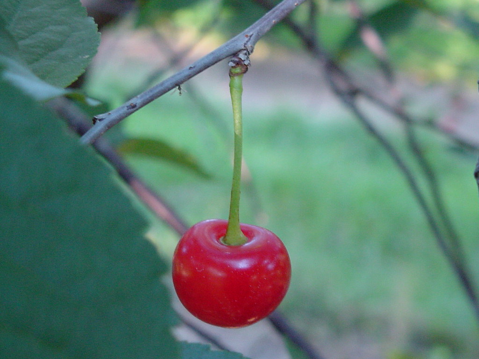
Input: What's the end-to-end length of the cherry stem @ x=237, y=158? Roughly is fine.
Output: 30 mm
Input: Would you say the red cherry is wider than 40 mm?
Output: No
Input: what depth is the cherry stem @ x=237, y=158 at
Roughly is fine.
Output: 131 mm
